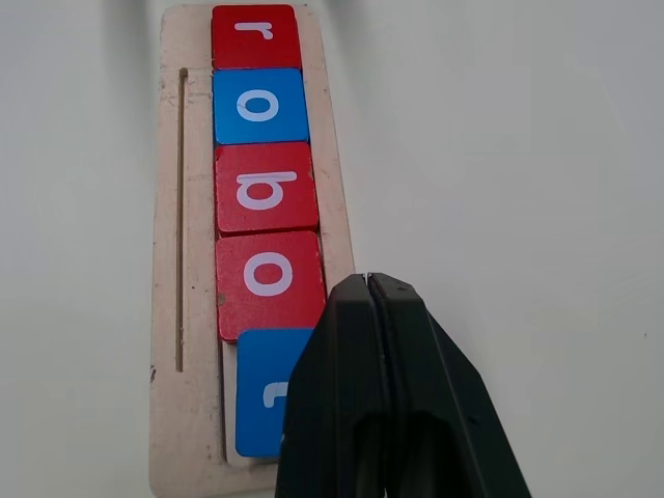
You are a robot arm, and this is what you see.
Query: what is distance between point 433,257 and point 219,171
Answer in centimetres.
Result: 8.1 centimetres
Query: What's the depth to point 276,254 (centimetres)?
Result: 12.3 centimetres
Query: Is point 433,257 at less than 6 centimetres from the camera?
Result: No
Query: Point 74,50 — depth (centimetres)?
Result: 16.9 centimetres
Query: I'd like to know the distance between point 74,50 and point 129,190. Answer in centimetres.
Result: 6.9 centimetres
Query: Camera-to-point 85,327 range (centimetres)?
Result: 13.4 centimetres
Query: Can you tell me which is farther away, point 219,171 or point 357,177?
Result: Point 357,177
